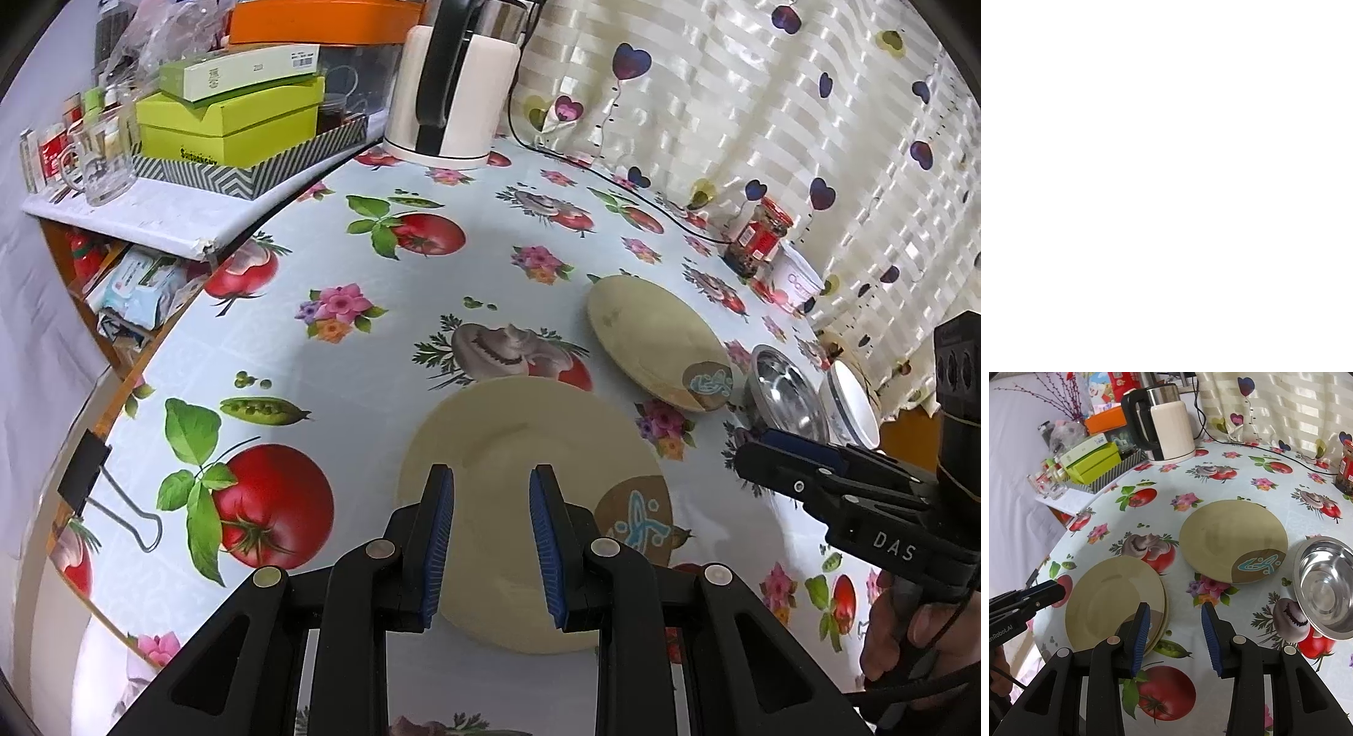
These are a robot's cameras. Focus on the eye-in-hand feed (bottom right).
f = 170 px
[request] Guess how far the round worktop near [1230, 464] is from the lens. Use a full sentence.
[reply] Along the camera's viewing axis, the round worktop near [1230, 464] is 36.6 cm out.
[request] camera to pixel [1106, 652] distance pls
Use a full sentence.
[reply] Pixel [1106, 652] sits 6.5 cm from the camera.
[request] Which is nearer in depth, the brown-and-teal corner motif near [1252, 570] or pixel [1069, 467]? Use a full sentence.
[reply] Measured from the camera, the closer of the brown-and-teal corner motif near [1252, 570] and pixel [1069, 467] is the brown-and-teal corner motif near [1252, 570].
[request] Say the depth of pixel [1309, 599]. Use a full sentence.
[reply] In this image, the depth of pixel [1309, 599] is roughly 15.2 cm.
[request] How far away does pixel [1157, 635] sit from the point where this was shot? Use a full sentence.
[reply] From the viewpoint of this photo, pixel [1157, 635] is 16.6 cm away.
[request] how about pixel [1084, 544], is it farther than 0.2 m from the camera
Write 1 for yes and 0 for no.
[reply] 1
